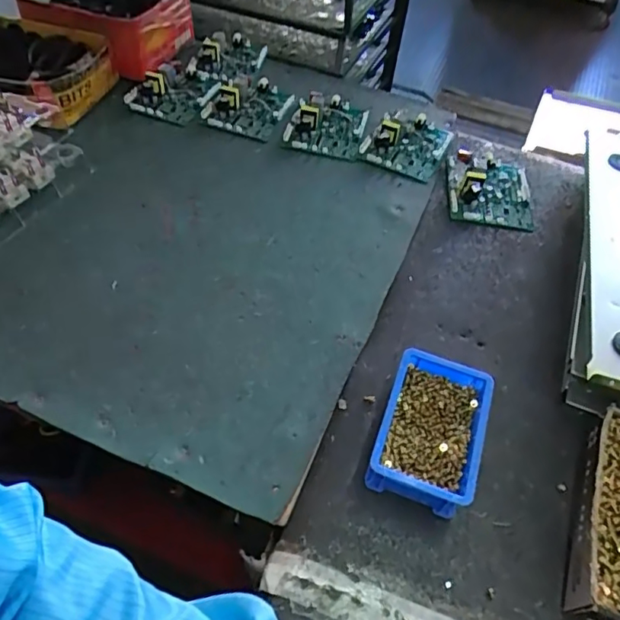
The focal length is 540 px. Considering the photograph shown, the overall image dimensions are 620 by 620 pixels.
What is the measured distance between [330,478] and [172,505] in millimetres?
519

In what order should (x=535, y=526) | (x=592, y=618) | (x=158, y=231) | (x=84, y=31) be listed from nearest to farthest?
(x=592, y=618) → (x=535, y=526) → (x=158, y=231) → (x=84, y=31)

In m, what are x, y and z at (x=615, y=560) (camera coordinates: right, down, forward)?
(0.280, 0.230, 0.499)

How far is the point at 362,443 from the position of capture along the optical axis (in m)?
0.58

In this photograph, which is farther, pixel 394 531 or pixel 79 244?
pixel 79 244

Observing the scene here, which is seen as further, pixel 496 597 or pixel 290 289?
pixel 290 289

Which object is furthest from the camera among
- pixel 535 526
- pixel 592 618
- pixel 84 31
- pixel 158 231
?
pixel 84 31

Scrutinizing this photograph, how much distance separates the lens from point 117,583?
31.9cm

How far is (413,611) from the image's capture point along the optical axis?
19.18 inches

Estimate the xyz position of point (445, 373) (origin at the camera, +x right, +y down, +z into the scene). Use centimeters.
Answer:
(14.8, 6.9, 59.1)

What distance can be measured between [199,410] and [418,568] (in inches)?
10.74

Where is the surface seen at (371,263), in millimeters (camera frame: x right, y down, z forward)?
(84, -65, 749)

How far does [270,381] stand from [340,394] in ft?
0.27

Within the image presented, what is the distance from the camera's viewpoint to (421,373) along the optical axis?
0.59m

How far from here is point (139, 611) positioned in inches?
12.38

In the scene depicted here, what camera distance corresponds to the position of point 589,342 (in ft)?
1.96

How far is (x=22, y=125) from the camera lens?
30.81 inches

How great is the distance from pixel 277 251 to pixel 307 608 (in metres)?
0.44

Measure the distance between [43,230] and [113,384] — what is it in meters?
0.29

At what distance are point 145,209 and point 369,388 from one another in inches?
16.22

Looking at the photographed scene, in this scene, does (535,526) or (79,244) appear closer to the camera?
(535,526)

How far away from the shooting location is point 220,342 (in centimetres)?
65.9

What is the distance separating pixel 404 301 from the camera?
0.71 metres
